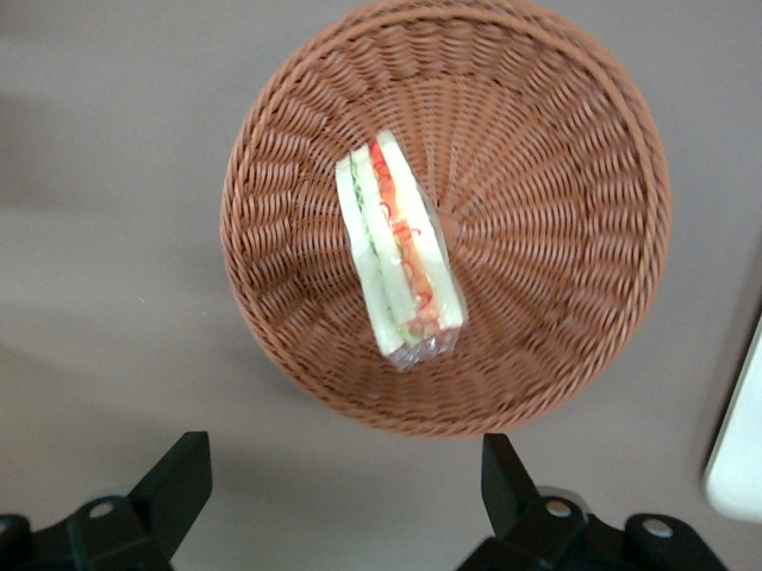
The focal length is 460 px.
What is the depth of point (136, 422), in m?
0.404
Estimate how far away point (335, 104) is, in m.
0.320
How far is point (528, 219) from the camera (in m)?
0.334
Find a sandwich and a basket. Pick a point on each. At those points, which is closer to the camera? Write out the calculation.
Sandwich: pixel (399, 280), depth ≈ 24.6 cm
Basket: pixel (560, 238), depth ≈ 33.8 cm
Depths: 24.6 < 33.8
Closer to the camera: sandwich
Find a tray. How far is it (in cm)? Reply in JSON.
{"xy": [738, 458], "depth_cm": 38.3}
